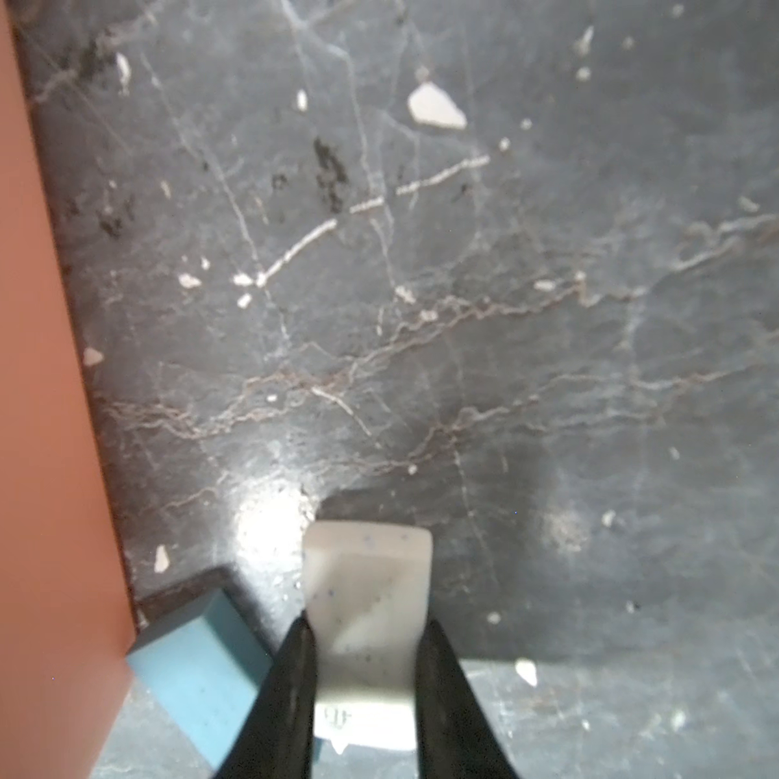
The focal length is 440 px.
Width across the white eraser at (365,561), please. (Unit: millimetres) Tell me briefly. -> For the white eraser at (365,561), the width is 22 millimetres.
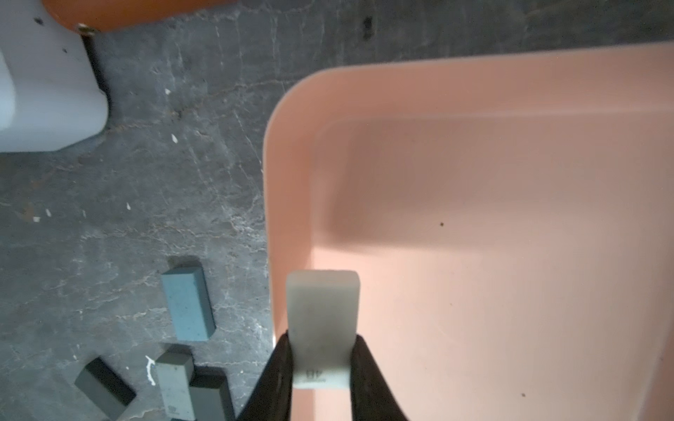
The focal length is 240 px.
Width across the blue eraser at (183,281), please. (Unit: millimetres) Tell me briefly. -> For the blue eraser at (183,281), the width is 27 millimetres.
